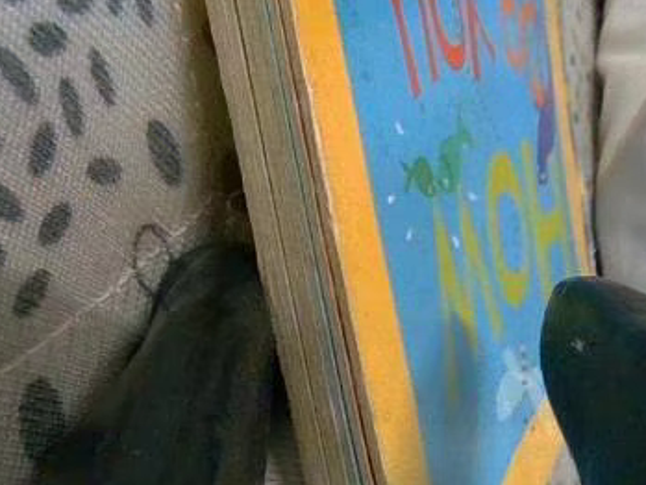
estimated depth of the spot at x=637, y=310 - 8.3cm.
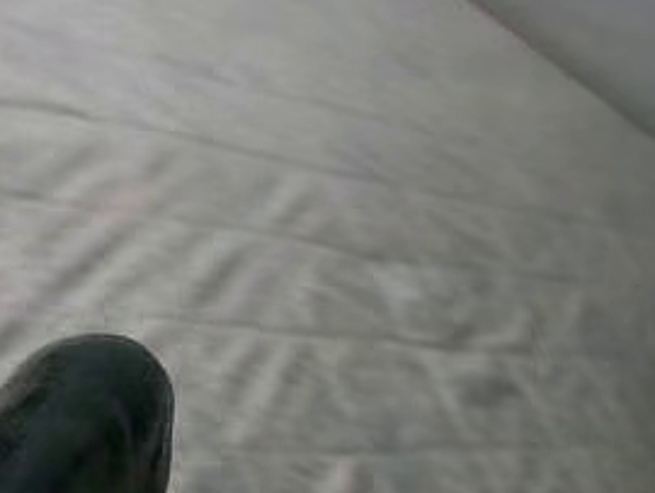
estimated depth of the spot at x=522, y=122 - 114.4cm.
